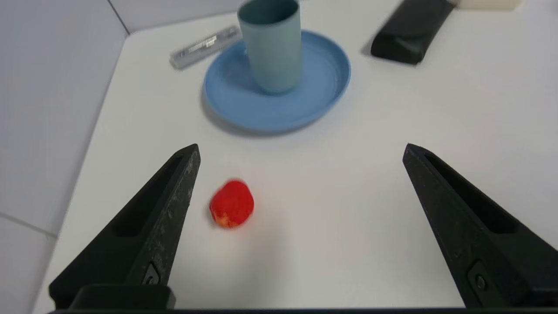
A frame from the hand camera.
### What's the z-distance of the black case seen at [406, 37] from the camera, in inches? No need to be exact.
15

